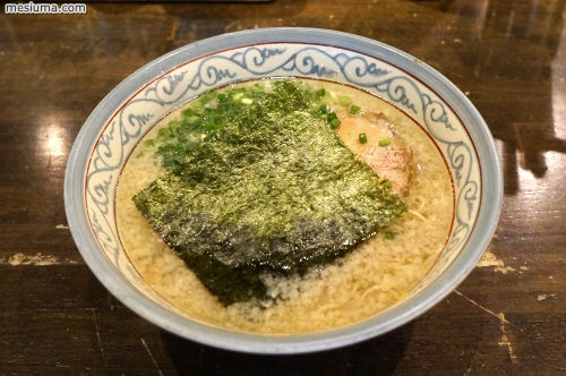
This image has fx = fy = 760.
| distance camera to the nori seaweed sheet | 14.6 inches |
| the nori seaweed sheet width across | 4.3 inches |
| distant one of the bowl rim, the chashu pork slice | the chashu pork slice |
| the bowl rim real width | 7.6 inches |
